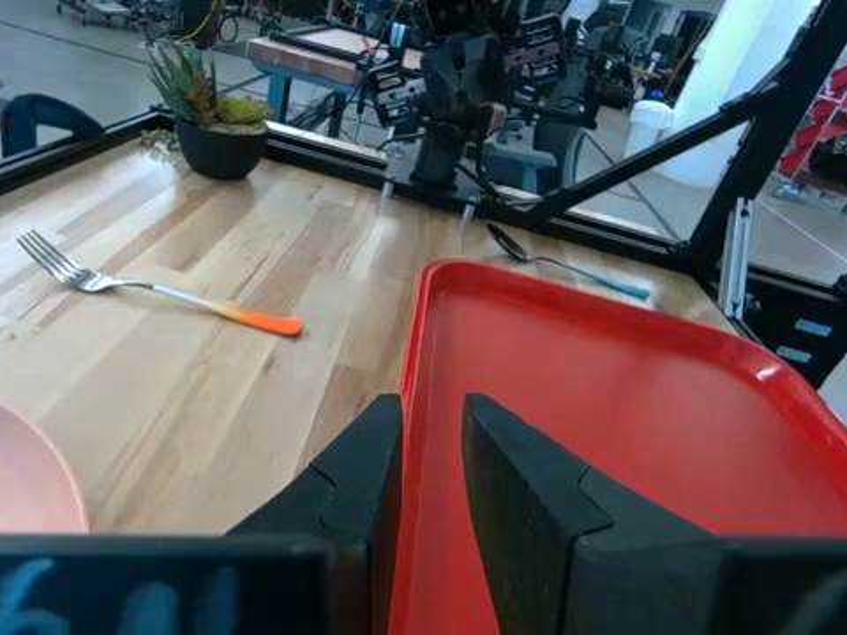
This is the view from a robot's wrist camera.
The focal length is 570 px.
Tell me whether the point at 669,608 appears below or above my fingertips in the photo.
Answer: Below.
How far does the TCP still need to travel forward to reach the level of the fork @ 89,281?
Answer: 29.8 centimetres.
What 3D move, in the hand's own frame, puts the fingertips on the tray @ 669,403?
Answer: 21.3 centimetres to the right / 15.7 centimetres down / 30.5 centimetres forward.
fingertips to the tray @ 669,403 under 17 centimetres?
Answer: No.
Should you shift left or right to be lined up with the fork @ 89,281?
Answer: Left.
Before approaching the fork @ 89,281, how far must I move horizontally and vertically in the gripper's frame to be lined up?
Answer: 22.5 centimetres to the left / 5.6 centimetres down.
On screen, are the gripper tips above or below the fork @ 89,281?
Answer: Below.
